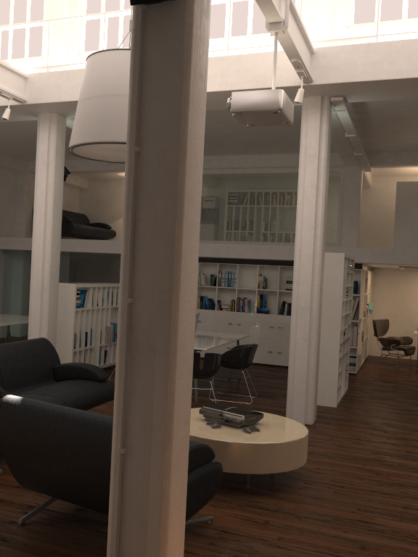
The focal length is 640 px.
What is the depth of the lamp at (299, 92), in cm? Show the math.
Edge pixels: (303, 76), (295, 102)
True size ≈ 37.0 cm
Size in the image = √((303 - 295)² + (102 - 76)²) = 27 px
Distance = focal length × true size / size in the image = 640 × 37.0 / 27 = 877.0 cm
